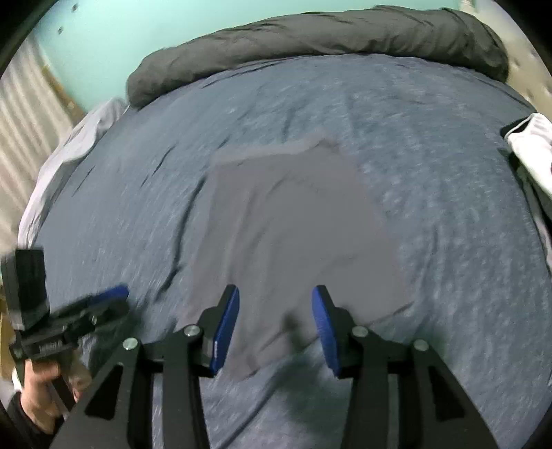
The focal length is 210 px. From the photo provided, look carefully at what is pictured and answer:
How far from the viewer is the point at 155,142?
440 millimetres

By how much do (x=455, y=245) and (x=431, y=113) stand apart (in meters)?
0.280

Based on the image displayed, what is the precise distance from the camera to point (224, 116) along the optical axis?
40.6cm

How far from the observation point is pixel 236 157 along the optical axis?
304 millimetres

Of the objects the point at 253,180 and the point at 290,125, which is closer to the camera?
the point at 253,180

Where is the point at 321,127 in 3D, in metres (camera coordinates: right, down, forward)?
(0.072, -0.171, 0.298)

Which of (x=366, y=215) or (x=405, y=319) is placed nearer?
(x=405, y=319)

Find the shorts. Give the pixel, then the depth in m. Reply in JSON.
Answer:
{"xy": [293, 214], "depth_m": 0.226}

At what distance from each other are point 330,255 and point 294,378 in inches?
4.50

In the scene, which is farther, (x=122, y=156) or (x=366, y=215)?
(x=122, y=156)

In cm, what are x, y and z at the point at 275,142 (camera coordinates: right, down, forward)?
(0.0, -14.3, 30.1)

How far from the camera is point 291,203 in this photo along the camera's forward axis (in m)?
0.234

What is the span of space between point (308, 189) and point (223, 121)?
0.923 feet

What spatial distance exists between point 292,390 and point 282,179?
0.227 m

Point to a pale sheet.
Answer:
(69, 145)

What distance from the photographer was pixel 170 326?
7.79 inches

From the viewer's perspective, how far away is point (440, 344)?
12.2 centimetres

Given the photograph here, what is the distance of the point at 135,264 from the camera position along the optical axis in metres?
0.254

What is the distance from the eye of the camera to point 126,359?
0.179 ft
